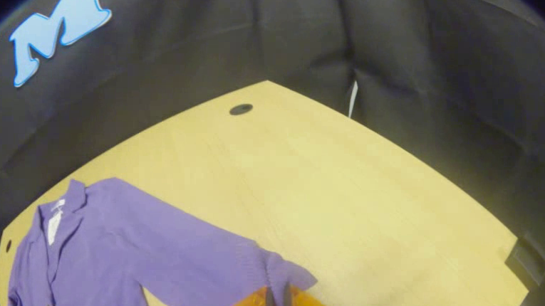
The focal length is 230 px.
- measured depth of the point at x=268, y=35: 22.1 inches.
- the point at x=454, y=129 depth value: 16.9 inches.
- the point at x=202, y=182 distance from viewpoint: 12.8 inches.
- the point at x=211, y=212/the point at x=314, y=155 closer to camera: The point at x=211, y=212.
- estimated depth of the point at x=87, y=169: 17.9 inches.
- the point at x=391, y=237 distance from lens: 7.9 inches.
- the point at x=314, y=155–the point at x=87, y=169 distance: 22.1 inches.
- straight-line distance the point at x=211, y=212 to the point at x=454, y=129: 22.4 inches.
